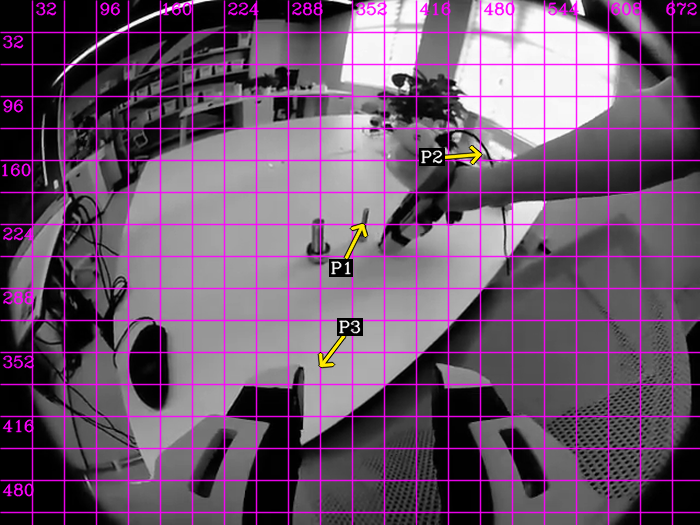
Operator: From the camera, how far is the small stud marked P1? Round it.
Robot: roughly 0.38 m
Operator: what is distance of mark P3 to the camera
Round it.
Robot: roughly 0.24 m
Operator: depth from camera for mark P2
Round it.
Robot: roughly 1.03 m
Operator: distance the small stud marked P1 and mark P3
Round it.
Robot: roughly 0.23 m
